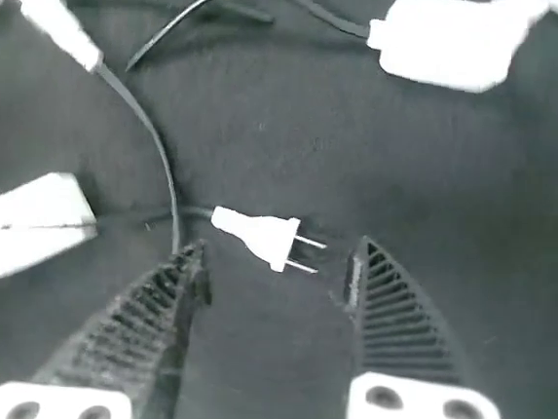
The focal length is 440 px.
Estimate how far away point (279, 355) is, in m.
0.211
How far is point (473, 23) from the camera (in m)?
0.189
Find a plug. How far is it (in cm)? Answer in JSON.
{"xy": [269, 236], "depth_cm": 20.5}
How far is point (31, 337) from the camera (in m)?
0.216
